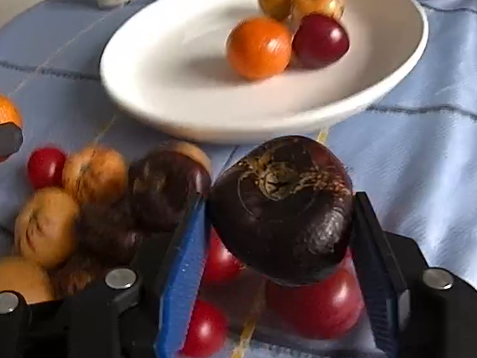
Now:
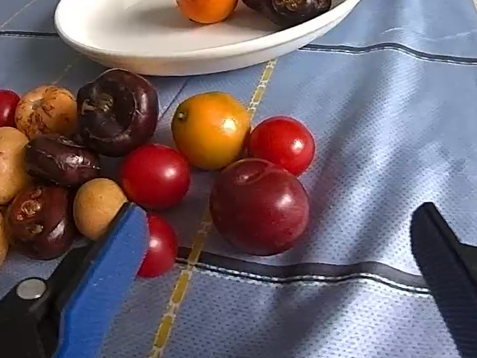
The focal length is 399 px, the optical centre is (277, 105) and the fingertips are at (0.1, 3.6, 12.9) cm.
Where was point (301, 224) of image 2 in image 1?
[355, 315]
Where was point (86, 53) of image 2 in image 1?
[133, 114]
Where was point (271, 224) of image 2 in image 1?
[325, 313]
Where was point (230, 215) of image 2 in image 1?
[283, 300]
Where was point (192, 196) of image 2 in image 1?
[245, 275]
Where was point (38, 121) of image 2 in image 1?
[86, 186]
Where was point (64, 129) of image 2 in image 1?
[112, 196]
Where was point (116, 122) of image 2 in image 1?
[168, 202]
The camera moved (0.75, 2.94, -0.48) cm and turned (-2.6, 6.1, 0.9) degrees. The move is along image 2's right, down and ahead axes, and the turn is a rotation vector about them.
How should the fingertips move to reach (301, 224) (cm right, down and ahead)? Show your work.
In image 1: (355, 315)
Lens distortion: too large to triangulate
Depth by eye: about 14.8 cm
Right of the camera: about 0.9 cm
Down from the camera: about 4.6 cm
Offset = (right, down, depth) - fingertips = (0.9, 4.6, 14.8) - (0.1, 3.6, 12.9) = (0.8, 1.0, 1.9) cm
If I closed now, would that point be between the fingertips? no
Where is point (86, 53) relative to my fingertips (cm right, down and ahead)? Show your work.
In image 1: (133, 114)
Lens distortion: too large to triangulate
Depth by eye: about 22.8 cm
Right of the camera: about -12.0 cm
Down from the camera: about -3.3 cm
Offset = (right, down, depth) - fingertips = (-12.0, -3.3, 22.8) - (0.1, 3.6, 12.9) = (-12.1, -6.9, 9.9) cm
If I closed now, would that point be between the fingertips? no
